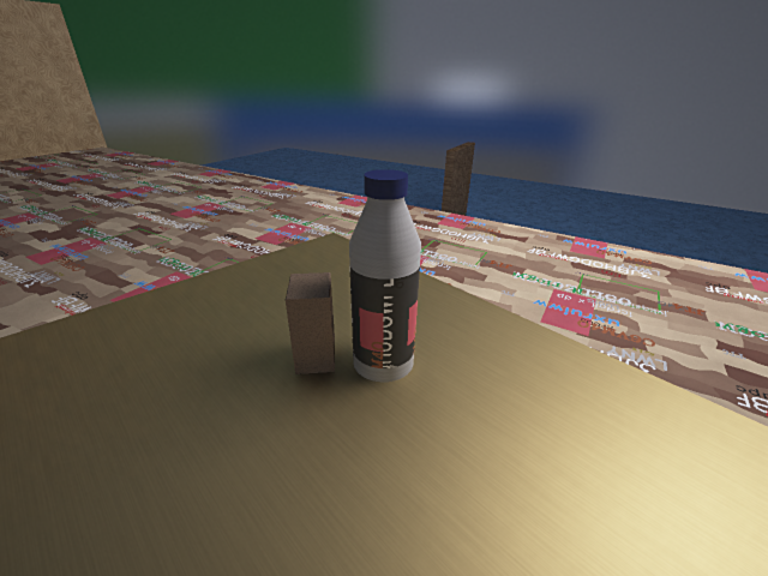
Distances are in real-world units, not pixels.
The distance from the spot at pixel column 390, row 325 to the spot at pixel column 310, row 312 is 2.5 inches.
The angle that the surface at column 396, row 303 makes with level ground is 90°.
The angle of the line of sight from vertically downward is 60°.
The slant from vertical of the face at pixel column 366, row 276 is 0°.
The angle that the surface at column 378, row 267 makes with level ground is 90°.
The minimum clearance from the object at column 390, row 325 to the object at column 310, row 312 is 0.6 inches.
